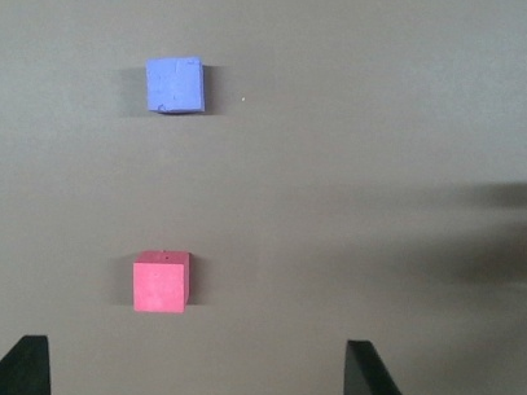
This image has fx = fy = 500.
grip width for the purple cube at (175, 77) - 6.2 centimeters.
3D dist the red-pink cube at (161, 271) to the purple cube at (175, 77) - 22.6 centimeters.
